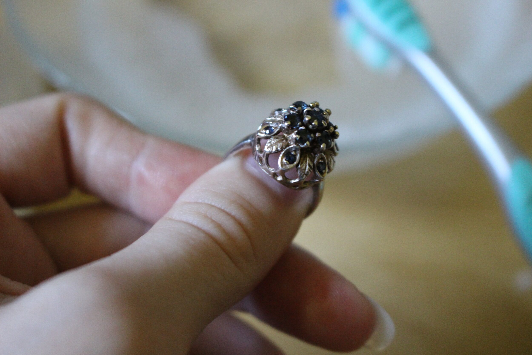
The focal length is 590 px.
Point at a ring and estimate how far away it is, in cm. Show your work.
Pixel: (295, 147)
Edges: (255, 132), (333, 162)
Size in pixels = √((333 - 255)² + (162 - 132)²) = 84 px
Real size ≈ 1.7 cm
Depth = focal length · real size / size in pixels = 590 · 1.7 / 84 = 11.9 cm
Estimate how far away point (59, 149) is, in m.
0.15
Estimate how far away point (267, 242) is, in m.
0.12
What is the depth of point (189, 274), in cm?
10.7
